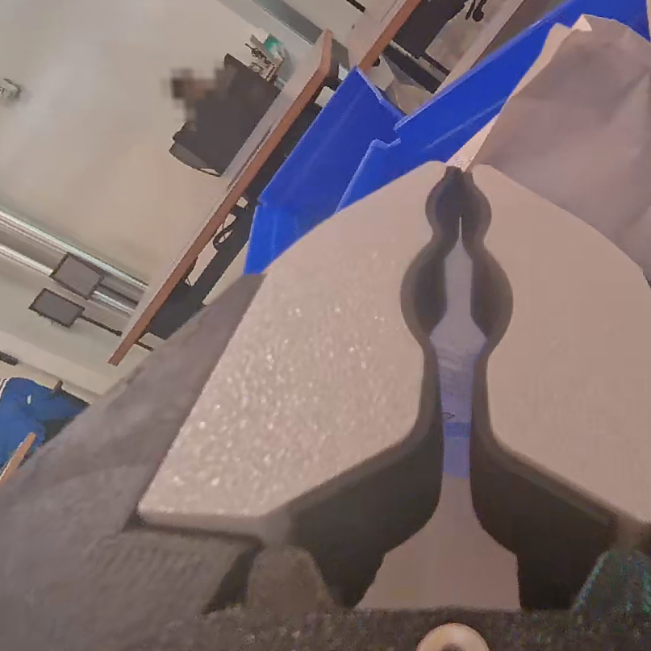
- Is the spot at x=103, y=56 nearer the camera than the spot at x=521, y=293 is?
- Nope
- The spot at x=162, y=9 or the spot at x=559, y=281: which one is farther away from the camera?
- The spot at x=162, y=9 sits farther back.
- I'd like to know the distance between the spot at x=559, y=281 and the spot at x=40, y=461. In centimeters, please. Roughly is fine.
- It comes to 7cm.
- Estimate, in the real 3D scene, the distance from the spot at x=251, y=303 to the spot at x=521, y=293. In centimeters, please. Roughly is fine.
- approx 4cm
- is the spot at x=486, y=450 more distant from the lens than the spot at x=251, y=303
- Nope
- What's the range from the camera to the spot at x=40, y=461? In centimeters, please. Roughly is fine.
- About 8cm.
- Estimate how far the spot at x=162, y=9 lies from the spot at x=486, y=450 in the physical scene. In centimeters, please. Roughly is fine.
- Just about 509cm.
